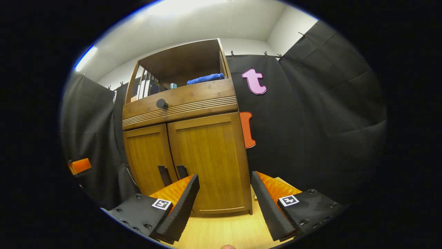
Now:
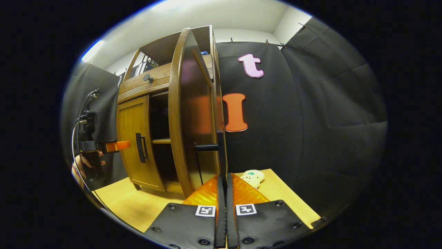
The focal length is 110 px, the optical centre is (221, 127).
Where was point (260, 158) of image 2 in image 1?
[269, 168]
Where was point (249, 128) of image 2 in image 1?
[257, 144]
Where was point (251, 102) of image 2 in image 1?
[257, 119]
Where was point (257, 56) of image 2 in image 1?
[259, 71]
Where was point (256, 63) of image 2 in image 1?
[258, 79]
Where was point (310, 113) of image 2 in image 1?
[310, 124]
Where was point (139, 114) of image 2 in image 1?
[156, 144]
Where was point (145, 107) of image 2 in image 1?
[162, 136]
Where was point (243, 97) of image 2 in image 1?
[250, 115]
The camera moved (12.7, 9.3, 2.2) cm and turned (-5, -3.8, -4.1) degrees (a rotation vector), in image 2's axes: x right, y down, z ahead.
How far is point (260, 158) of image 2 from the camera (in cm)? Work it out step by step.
In image 1: (269, 168)
Lens distortion: too large to triangulate
Depth ≈ 82.2 cm
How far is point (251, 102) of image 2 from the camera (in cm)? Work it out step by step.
In image 1: (257, 119)
Lens distortion: too large to triangulate
Depth ≈ 81.6 cm
